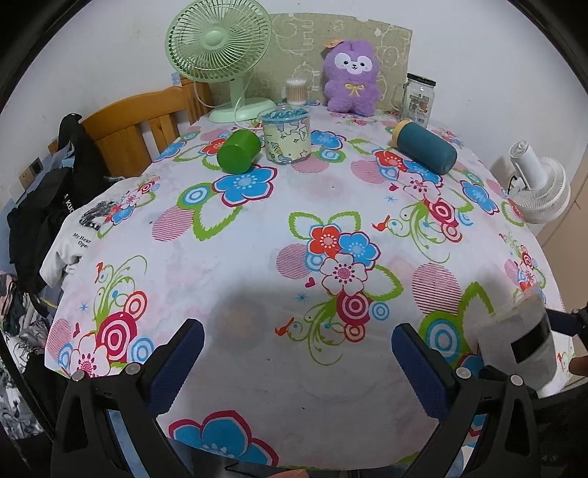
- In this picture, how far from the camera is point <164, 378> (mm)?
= 65
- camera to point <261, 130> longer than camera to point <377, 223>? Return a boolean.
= true
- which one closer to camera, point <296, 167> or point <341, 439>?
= point <341, 439>
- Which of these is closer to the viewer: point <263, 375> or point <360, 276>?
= point <263, 375>
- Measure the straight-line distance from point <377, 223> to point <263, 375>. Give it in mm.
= 185
